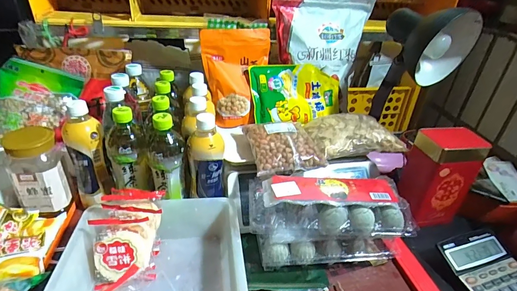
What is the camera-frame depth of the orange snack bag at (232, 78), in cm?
69.5
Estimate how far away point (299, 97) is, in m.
0.69
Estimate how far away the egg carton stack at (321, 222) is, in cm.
51.1
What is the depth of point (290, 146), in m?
0.57
